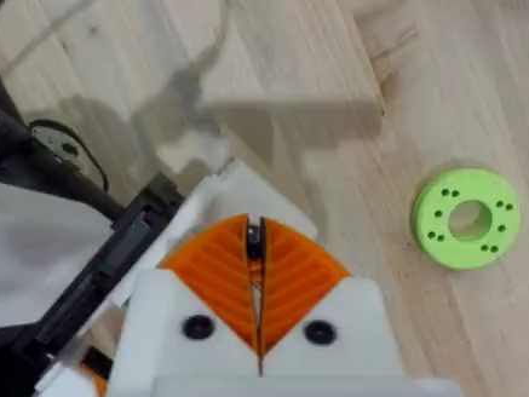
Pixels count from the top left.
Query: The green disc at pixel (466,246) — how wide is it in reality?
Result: The green disc at pixel (466,246) has a width of 9.1 centimetres.
